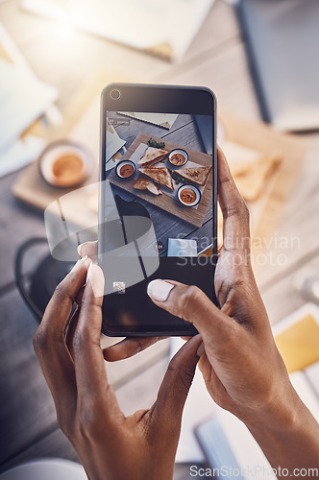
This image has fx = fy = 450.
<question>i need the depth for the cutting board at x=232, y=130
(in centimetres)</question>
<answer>49.9</answer>
